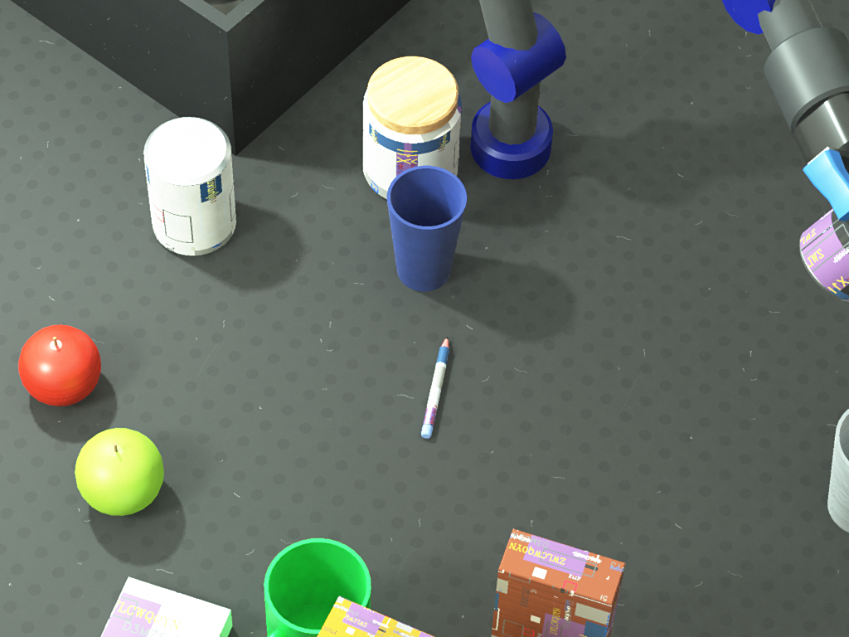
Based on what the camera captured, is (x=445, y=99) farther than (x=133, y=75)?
No

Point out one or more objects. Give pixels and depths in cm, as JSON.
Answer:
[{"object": "jar", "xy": [409, 120], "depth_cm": 199.2}, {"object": "cup", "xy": [425, 224], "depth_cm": 202.9}]

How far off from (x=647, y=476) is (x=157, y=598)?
0.42m

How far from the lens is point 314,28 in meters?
2.10

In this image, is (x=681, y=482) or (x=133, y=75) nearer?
(x=681, y=482)

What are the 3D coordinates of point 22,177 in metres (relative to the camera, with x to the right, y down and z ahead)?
(-0.362, -0.127, 2.091)

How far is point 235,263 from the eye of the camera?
6.706 feet

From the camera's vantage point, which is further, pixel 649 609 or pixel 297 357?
pixel 297 357

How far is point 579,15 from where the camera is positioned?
2.22m

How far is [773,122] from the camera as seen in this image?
7.048ft

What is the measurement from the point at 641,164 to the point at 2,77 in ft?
1.96

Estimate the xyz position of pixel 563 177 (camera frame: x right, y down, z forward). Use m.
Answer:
(0.126, -0.127, 2.106)

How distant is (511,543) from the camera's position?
5.595 ft

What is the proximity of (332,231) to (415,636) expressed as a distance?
1.808 ft

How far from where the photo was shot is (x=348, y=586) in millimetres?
1814

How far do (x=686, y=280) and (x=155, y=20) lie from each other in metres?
0.52

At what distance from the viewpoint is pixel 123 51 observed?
83.50 inches

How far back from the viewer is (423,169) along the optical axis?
1.98 metres
